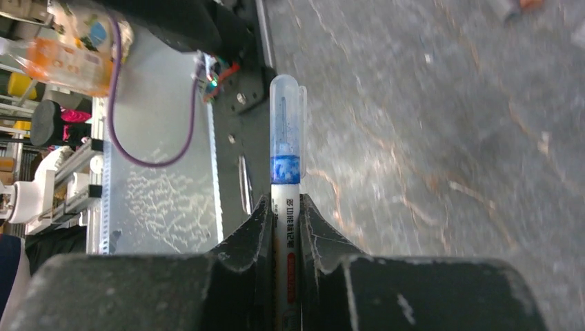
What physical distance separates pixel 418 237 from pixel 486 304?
0.229 m

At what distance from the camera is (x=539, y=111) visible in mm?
203

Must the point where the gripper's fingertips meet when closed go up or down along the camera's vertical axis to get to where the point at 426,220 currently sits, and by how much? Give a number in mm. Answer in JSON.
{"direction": "down", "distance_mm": 26}

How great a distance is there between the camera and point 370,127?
27.9 cm

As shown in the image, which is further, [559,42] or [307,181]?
[307,181]

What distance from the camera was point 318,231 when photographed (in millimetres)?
95

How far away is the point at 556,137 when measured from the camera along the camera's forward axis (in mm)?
195

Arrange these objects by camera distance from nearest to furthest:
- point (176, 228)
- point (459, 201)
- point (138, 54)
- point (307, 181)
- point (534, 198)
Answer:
point (534, 198), point (459, 201), point (307, 181), point (176, 228), point (138, 54)

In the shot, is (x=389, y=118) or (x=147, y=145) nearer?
(x=389, y=118)

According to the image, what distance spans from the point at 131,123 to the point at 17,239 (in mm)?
563

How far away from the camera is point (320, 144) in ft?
1.021

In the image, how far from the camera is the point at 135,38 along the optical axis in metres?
0.647

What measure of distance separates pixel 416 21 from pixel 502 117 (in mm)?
115

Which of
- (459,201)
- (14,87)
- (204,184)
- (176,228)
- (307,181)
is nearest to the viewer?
(459,201)

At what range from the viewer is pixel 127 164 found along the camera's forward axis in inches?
22.97

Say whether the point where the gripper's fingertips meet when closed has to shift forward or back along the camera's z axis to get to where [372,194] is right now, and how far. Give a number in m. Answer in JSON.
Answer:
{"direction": "forward", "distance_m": 0.119}

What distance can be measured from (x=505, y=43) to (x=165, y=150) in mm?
470

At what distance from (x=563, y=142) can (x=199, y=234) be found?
1.281 ft

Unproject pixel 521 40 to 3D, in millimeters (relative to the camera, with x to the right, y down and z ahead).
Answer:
(168, -92, 215)

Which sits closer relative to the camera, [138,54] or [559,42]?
[559,42]

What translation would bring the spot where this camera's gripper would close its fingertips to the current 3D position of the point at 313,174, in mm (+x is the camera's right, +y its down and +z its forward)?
(25, -8, 162)

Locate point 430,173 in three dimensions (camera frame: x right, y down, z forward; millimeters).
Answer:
(113, 6, 241)

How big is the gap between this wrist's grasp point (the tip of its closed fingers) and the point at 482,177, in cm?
15.9

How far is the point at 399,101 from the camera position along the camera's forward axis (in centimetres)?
26.5

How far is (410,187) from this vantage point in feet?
0.817

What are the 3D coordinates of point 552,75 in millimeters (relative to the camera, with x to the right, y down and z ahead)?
(178, -62, 201)

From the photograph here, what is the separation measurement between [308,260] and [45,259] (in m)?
0.953
